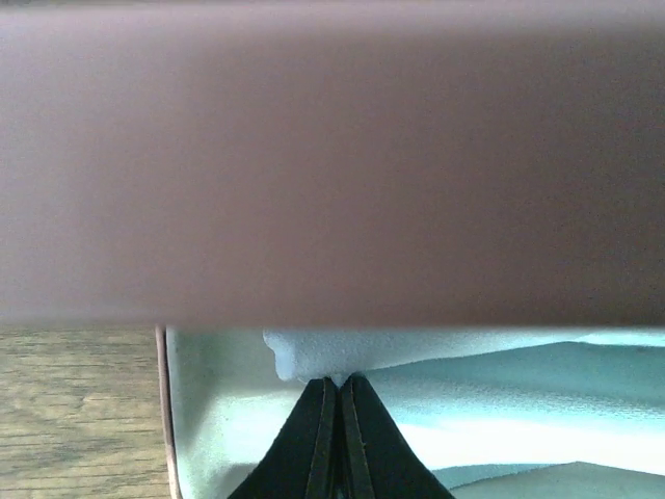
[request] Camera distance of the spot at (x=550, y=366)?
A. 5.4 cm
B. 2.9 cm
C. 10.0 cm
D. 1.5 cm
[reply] C
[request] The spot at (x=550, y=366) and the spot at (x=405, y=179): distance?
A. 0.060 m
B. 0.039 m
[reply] A
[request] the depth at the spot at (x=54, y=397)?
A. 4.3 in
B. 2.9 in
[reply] A
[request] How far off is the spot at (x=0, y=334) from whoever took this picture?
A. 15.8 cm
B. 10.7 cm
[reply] B
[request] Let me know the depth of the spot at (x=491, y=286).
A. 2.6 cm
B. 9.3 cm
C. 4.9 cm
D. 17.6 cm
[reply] B
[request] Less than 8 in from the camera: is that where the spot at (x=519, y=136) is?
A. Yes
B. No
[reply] A
